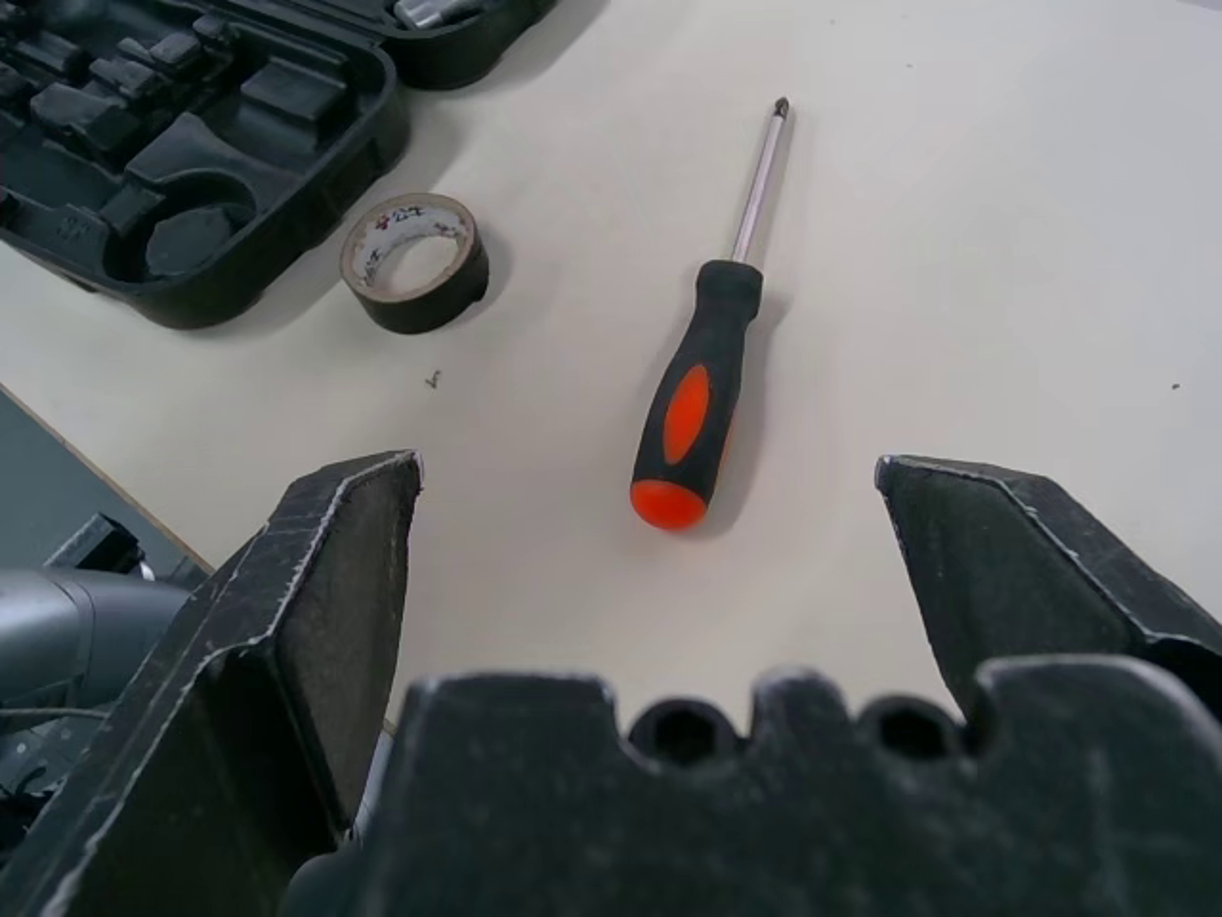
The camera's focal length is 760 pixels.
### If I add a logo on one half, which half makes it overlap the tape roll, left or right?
left

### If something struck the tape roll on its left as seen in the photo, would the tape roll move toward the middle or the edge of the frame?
the middle

